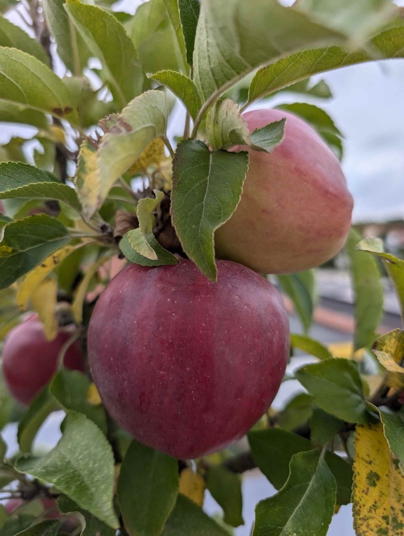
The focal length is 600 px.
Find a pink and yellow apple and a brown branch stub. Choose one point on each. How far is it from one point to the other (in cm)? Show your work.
Pink and yellow apple: at (287, 202), depth: about 24.8 cm
Brown branch stub: at (124, 223), depth: about 26.8 cm
Offset across the image: about 7.0 cm
Depth offset = 26.8 - 24.8 = 2.0 cm
Straight-line distance = sqrt(offset across the image^2 + depth offset^2) = sqrt(7.0^2 + 2.0^2) = 7.3 cm
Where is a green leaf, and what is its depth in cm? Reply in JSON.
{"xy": [204, 197], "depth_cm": 21.6}
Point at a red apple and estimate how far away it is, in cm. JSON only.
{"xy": [187, 354], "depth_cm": 22.5}
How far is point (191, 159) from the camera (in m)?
0.225
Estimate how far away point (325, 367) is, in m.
0.271
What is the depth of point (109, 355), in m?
0.236
